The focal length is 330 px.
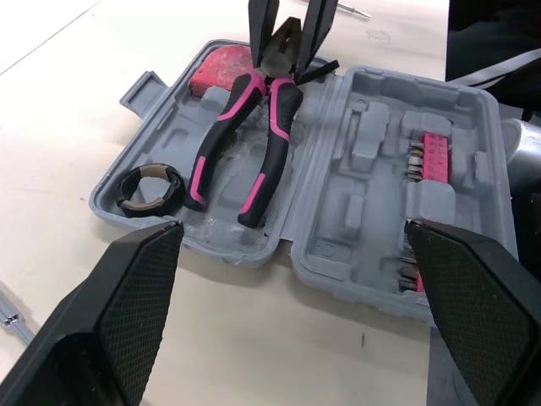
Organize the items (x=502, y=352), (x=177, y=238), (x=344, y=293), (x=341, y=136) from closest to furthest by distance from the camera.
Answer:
(x=502, y=352) → (x=177, y=238) → (x=344, y=293) → (x=341, y=136)

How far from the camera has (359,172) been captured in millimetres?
228

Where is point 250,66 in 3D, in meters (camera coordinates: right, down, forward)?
(-0.014, -0.109, 0.264)

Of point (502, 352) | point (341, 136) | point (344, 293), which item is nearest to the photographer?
point (502, 352)

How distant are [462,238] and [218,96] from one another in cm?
21.4

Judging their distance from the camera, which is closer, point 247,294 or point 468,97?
point 247,294

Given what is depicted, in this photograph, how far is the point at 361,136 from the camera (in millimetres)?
232

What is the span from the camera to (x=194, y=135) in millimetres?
243

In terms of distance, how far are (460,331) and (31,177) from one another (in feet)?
0.890

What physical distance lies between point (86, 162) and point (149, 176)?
0.208 feet

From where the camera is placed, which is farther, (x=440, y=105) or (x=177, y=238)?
(x=440, y=105)

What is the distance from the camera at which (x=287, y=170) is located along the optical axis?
8.78 inches

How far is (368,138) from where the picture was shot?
0.233m

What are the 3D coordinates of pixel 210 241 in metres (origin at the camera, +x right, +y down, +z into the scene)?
(-0.034, 0.022, 0.192)

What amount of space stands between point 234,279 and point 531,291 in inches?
6.11

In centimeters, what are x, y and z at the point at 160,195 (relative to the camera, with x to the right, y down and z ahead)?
(-6.8, -0.5, 20.9)

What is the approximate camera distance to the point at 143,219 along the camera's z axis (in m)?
0.198

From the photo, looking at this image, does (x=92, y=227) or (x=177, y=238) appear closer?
(x=177, y=238)

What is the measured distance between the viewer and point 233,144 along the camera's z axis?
0.770 feet

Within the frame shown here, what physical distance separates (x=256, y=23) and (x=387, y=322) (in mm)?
196

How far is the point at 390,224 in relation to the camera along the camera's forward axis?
0.673 feet

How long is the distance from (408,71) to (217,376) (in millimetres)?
322

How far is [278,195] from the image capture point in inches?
8.30
